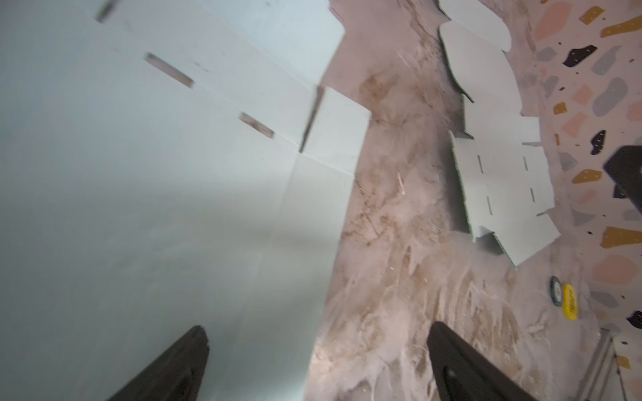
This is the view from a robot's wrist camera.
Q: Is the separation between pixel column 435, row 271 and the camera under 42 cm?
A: yes
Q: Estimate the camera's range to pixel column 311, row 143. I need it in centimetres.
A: 14.5
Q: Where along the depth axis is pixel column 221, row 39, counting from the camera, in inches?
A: 4.9
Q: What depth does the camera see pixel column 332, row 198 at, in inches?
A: 5.8
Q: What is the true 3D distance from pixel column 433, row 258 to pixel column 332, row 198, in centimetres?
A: 11.2
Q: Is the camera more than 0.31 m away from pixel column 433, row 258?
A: no
